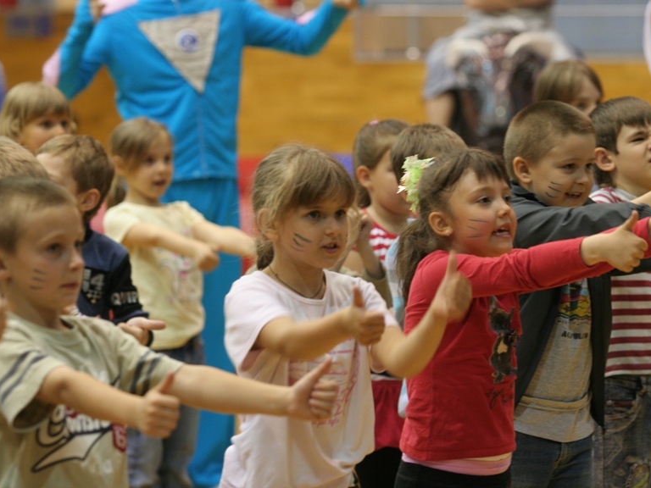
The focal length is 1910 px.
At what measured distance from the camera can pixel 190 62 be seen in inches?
326

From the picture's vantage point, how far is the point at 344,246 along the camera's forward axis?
4.40m

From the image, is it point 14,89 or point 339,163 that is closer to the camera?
point 339,163

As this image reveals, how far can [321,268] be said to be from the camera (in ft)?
14.4

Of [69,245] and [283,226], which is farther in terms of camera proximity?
[283,226]

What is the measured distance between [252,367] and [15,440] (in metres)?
0.76

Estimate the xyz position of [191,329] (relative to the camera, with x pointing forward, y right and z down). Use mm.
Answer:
(7039, -495, 314)

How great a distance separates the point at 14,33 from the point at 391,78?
3.21 meters

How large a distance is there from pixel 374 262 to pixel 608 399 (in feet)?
2.77

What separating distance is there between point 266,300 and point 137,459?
2941 mm

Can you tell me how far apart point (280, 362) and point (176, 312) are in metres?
2.83

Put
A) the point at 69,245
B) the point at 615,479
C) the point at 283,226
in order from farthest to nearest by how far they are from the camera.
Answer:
the point at 615,479 > the point at 283,226 > the point at 69,245

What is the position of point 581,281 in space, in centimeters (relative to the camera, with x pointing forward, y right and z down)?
(497, 67, 10)

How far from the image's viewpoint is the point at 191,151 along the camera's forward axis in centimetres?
827

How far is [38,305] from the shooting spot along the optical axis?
11.8 ft

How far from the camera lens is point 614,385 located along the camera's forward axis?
5399 millimetres

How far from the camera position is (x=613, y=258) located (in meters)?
3.90

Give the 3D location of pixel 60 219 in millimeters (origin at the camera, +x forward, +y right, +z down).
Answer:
(3587, -497, -47)

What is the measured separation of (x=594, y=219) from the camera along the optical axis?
462cm

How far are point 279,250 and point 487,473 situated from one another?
2.32 ft

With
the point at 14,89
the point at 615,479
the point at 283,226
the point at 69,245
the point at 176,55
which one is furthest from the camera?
the point at 176,55

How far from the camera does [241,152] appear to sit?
1362cm

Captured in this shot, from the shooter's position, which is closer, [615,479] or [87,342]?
[87,342]
